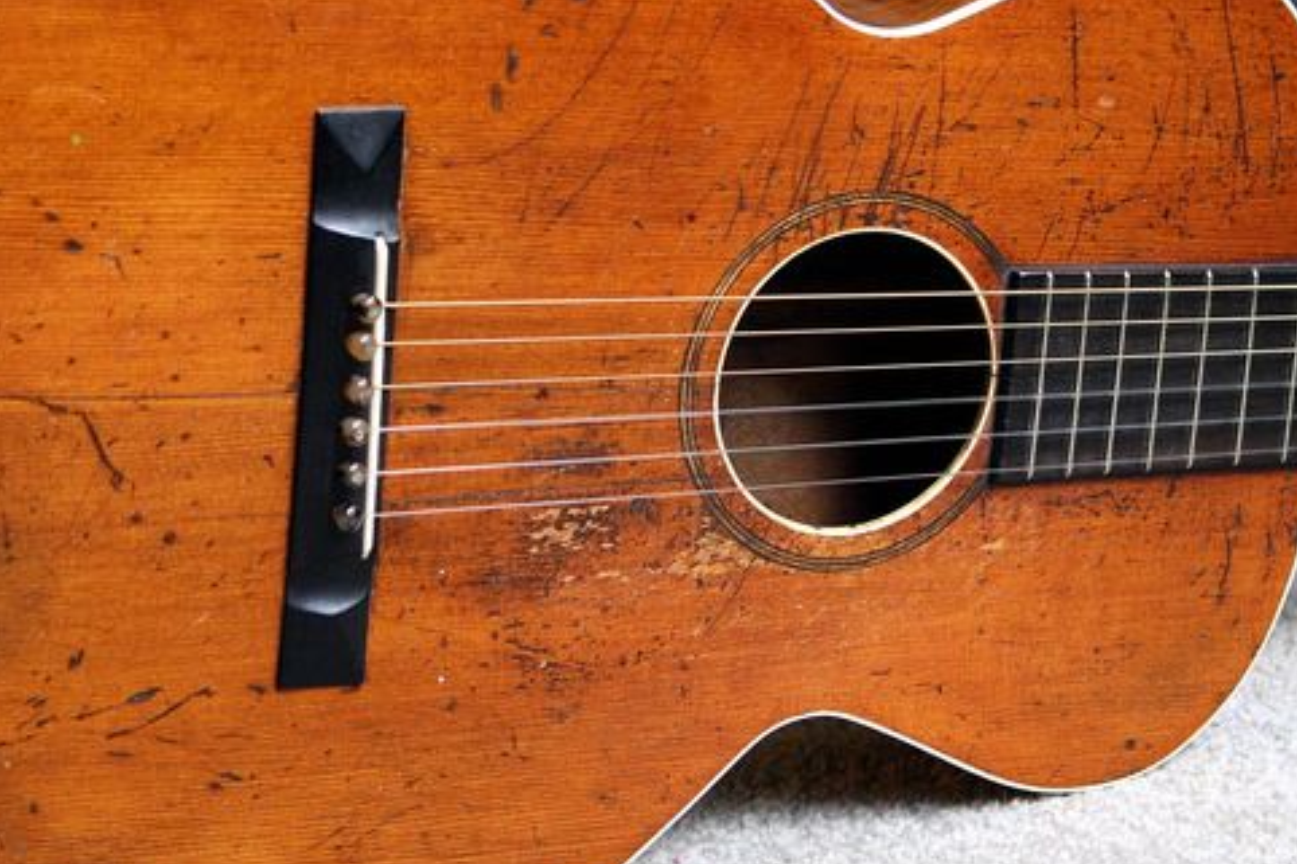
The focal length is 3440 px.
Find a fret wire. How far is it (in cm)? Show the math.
Position in the image: (1077, 370)
Endpoints: (1069, 477), (1088, 273)
Size in pixels = sqrt((1088 - 1069)^2 + (477 - 273)^2) = 205 px
True size ≈ 5.9 cm
Depth = focal length * true size / size in pixels = 3440 * 5.9 / 205 = 99.0 cm
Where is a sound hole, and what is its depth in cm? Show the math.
Position in the image: (854, 380)
Endpoints: (781, 518), (929, 243)
Size in pixels = sqrt((929 - 781)^2 + (518 - 243)^2) = 312 px
True size ≈ 9.3 cm
Depth = focal length * true size / size in pixels = 3440 * 9.3 / 312 = 102.5 cm
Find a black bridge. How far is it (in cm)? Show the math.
Position in the image: (340, 394)
Endpoints: (318, 685), (361, 109)
Size in pixels = sqrt((361 - 318)^2 + (685 - 109)^2) = 578 px
True size ≈ 14.8 cm
Depth = focal length * true size / size in pixels = 3440 * 14.8 / 578 = 88.1 cm
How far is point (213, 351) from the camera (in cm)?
86.8
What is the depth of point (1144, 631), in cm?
101.8
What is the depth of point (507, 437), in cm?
90.9
